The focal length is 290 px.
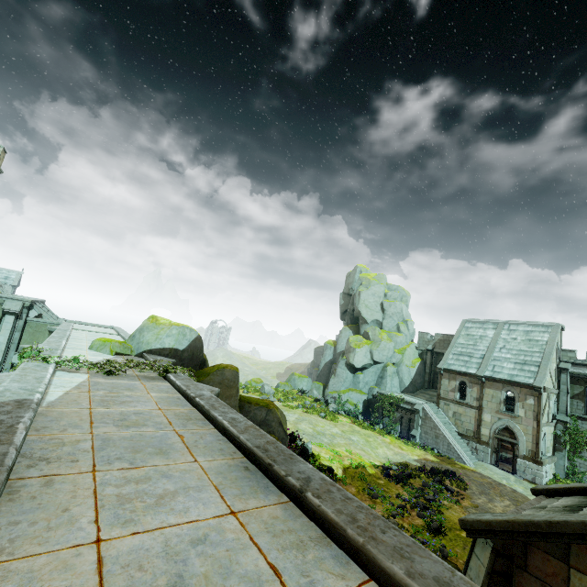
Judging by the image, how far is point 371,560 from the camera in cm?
266

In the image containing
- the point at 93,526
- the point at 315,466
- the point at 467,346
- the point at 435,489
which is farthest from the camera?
the point at 467,346

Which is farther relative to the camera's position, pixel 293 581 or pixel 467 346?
pixel 467 346

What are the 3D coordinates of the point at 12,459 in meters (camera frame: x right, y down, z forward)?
(-3.05, 1.81, 3.18)

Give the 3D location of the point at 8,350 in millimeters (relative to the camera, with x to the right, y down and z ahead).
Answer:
(-19270, 3879, 19859)

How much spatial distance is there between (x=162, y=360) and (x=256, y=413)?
5.74 m

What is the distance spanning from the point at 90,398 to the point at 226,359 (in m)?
73.1

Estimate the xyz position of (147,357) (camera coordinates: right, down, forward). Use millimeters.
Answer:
(-6075, 2647, 12188)

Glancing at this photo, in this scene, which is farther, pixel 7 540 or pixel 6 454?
pixel 6 454

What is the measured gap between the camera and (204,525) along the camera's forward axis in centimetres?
302

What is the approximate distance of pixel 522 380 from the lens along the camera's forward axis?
25.1m

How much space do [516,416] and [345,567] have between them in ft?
98.1

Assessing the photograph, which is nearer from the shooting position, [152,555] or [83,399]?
[152,555]

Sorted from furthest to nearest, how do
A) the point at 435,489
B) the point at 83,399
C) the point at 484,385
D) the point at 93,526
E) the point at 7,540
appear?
1. the point at 484,385
2. the point at 435,489
3. the point at 83,399
4. the point at 93,526
5. the point at 7,540

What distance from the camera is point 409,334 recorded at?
38969mm

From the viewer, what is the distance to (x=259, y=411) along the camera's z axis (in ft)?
47.2

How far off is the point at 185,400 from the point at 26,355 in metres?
4.71

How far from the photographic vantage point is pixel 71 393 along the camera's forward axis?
6508mm

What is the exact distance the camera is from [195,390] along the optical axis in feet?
25.7

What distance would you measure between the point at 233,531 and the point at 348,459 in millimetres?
18633

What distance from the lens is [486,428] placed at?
26.5 meters

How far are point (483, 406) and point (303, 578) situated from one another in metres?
31.2

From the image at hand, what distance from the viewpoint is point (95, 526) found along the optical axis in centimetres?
274
